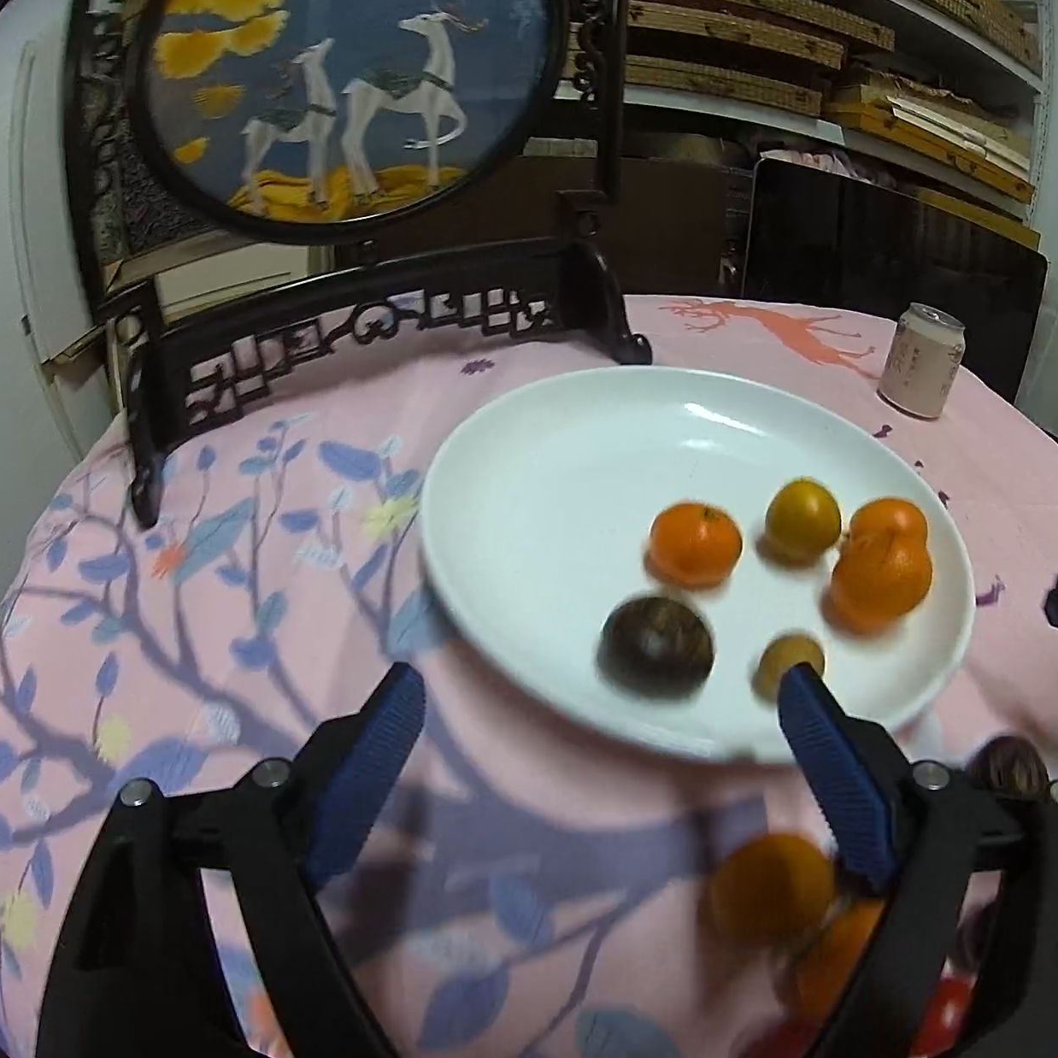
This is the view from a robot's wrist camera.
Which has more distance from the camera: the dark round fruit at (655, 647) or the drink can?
the drink can

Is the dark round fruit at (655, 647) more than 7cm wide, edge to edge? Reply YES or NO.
NO

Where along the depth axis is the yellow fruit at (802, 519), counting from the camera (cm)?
22.2cm

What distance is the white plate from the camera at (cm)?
28.0cm

